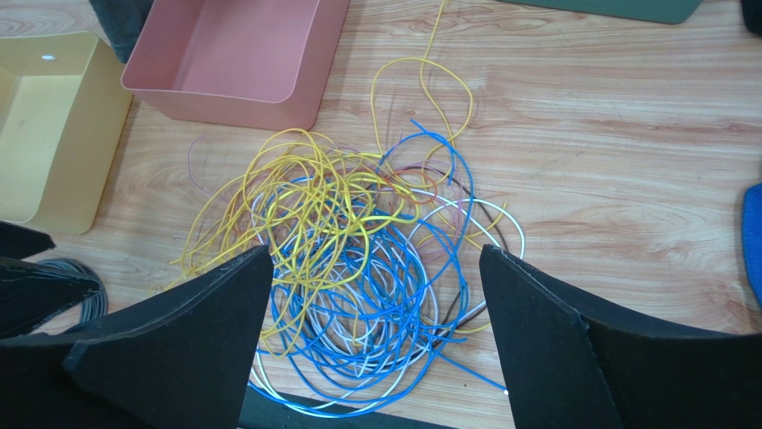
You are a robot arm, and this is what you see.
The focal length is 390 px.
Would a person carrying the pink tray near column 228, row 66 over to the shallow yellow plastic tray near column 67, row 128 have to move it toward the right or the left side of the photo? Left.
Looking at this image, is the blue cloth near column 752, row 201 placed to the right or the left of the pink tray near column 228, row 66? Right.
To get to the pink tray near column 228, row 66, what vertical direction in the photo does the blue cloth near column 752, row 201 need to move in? Up.
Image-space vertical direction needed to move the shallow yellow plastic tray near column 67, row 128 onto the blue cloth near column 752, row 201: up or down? Down.
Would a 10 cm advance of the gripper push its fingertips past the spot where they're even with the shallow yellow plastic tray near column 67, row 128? No.
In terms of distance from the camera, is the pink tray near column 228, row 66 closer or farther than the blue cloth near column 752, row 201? Farther.
